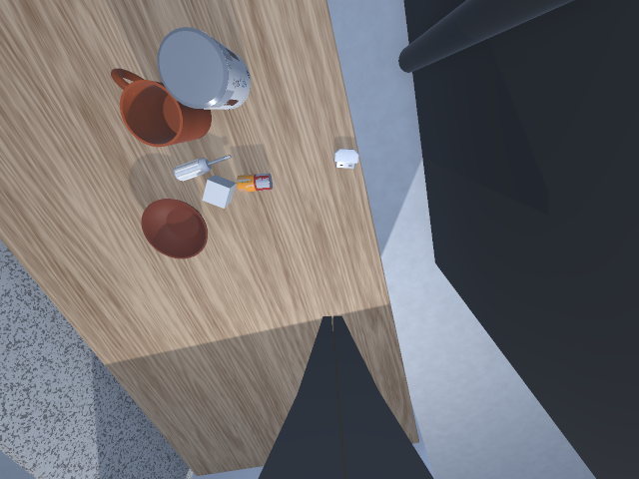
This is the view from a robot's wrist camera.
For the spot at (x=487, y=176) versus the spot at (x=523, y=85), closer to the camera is the spot at (x=523, y=85).
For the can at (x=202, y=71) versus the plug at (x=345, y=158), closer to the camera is the can.
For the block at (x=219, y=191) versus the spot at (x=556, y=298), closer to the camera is the block at (x=219, y=191).
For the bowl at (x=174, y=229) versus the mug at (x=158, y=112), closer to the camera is the mug.
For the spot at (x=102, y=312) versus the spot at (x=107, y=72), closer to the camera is the spot at (x=107, y=72).
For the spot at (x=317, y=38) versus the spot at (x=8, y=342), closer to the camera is the spot at (x=317, y=38).
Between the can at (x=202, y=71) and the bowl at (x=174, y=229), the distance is 28 centimetres.
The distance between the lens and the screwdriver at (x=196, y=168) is 42 centimetres.
